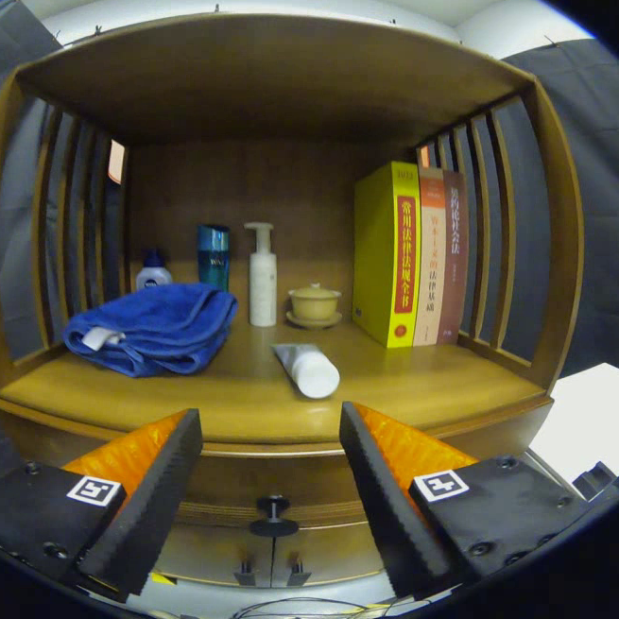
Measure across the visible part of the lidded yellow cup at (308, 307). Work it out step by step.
Actual size ≈ 8.3 cm
Endpoints: (286, 308), (338, 306)
Size in pixels = √((338 - 286)² + (308 - 306)²) = 52 px
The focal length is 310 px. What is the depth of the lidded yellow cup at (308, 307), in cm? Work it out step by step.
Distance from the camera = focal length × actual size / size in pixels = 310 × 8.3 / 52 = 49.5 cm
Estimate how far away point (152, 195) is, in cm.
51.0
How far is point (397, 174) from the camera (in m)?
0.35
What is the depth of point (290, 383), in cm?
29.1
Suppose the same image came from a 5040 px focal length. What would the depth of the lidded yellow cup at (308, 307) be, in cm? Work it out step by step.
Distance from the camera = focal length × actual size / size in pixels = 5040 × 8.3 / 52 = 804.5 cm
